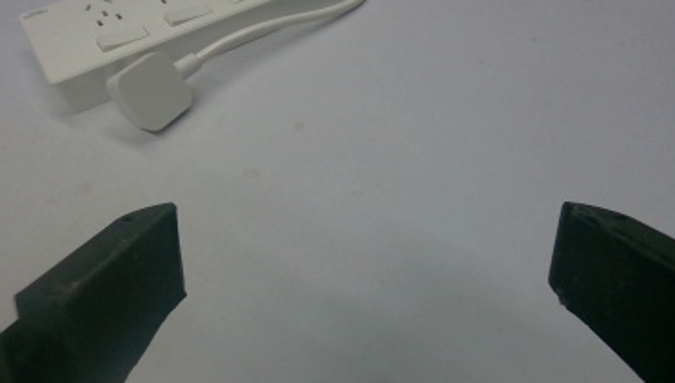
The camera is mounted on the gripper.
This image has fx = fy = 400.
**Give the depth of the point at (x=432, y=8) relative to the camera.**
Roughly 30.8 cm.

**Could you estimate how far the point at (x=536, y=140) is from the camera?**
Depth: 23.1 cm.

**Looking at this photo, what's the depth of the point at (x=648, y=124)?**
Close to 23.9 cm.

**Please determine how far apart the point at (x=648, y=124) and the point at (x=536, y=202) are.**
Just about 10.1 cm.

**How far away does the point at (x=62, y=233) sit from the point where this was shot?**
Roughly 19.2 cm.

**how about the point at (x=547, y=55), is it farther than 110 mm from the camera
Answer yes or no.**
yes

